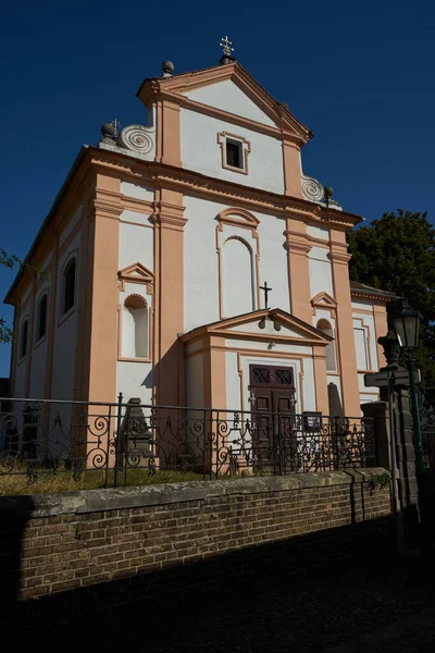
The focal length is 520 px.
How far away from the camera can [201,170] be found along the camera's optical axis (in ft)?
52.3

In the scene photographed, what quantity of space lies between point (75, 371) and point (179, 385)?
110 inches

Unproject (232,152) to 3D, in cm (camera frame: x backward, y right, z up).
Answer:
(-1723, 49, 575)

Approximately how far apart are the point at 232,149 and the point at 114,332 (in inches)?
309

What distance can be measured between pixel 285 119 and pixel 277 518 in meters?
14.7

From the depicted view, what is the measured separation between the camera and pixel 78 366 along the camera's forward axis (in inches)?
537

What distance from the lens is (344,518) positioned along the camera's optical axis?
8.81m

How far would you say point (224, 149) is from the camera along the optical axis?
54.5 feet

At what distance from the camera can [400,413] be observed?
9.96m

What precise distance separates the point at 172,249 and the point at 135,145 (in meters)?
3.29

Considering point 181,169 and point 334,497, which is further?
point 181,169

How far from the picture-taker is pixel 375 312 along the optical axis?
2120 cm

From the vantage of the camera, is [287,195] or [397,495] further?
[287,195]

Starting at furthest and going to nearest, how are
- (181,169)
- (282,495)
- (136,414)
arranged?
(181,169)
(136,414)
(282,495)

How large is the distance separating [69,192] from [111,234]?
3.00 m

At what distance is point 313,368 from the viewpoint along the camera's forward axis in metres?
14.8

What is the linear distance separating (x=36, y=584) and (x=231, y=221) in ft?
41.2

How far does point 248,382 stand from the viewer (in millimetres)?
13641

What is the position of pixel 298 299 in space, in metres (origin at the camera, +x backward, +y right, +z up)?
(-16.52, 2.57, 0.85)

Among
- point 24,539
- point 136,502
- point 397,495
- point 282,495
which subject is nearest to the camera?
point 24,539

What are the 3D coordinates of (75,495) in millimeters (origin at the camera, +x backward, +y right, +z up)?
(-5586, -1524, -1816)

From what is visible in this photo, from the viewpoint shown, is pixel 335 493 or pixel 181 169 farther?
pixel 181 169

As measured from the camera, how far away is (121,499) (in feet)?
19.5
